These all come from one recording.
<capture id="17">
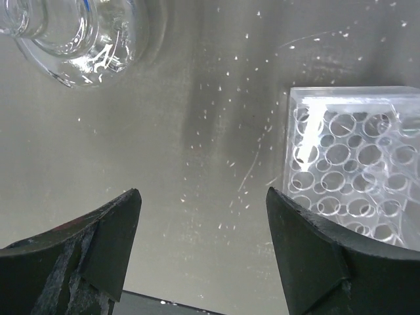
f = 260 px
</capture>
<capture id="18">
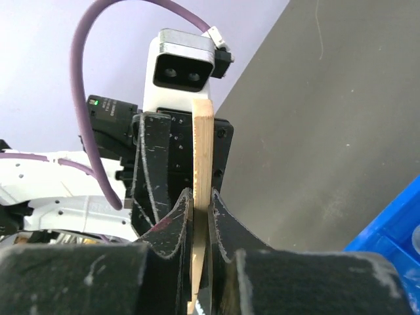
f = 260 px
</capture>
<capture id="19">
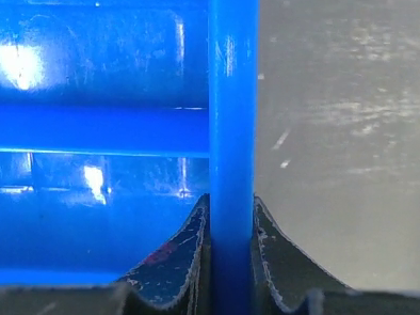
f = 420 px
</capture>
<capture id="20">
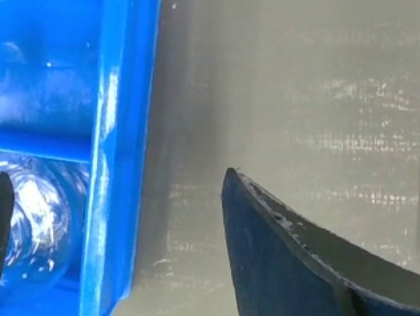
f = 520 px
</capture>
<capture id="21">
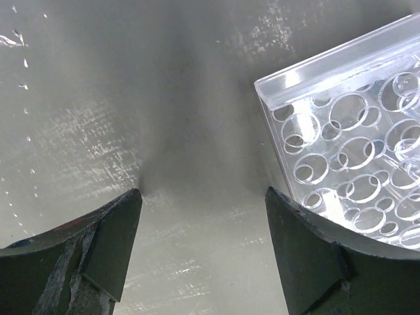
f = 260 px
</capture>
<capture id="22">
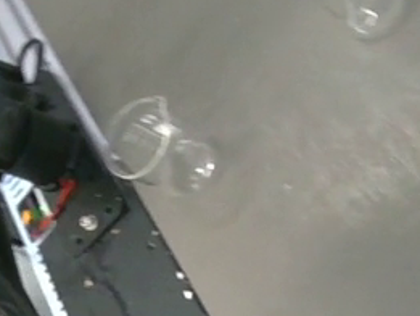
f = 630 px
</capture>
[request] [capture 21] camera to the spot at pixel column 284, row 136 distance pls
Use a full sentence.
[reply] The camera sees the spot at pixel column 284, row 136 at a depth of 0.138 metres.
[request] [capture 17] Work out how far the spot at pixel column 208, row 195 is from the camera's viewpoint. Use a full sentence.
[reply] Relative to the camera, the spot at pixel column 208, row 195 sits at a depth of 0.224 metres.
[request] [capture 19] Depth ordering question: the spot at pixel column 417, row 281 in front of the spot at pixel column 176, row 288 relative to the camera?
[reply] no
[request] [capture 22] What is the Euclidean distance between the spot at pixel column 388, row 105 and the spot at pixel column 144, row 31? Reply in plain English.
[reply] Straight-line distance, the spot at pixel column 388, row 105 to the spot at pixel column 144, row 31: 0.244 metres.
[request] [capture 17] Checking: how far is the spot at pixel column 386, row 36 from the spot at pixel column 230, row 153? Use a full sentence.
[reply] A string stretched from the spot at pixel column 386, row 36 to the spot at pixel column 230, row 153 would measure 0.128 metres.
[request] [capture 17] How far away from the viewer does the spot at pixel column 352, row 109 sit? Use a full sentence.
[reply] The spot at pixel column 352, row 109 appears at a camera distance of 0.160 metres.
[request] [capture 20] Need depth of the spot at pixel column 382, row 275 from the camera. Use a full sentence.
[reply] Along the camera's viewing axis, the spot at pixel column 382, row 275 is 0.086 metres out.
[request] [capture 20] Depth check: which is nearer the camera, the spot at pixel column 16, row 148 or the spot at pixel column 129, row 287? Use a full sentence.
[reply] Of the spot at pixel column 129, row 287 and the spot at pixel column 16, row 148, the one nearer the lens is the spot at pixel column 16, row 148.
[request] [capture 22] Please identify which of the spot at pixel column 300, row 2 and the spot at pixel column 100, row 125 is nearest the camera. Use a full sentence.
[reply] From the camera's viewpoint, the closer of the spot at pixel column 300, row 2 and the spot at pixel column 100, row 125 is the spot at pixel column 300, row 2.
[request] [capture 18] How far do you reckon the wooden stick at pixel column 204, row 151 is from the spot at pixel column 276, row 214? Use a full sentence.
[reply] In the real scene, the wooden stick at pixel column 204, row 151 and the spot at pixel column 276, row 214 are separated by 0.393 metres, point to point.
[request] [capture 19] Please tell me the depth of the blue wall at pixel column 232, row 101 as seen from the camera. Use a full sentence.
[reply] The distance between the lens and the blue wall at pixel column 232, row 101 is 0.092 metres.
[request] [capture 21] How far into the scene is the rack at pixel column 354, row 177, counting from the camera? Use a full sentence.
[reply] The z-distance from the camera to the rack at pixel column 354, row 177 is 0.149 metres.
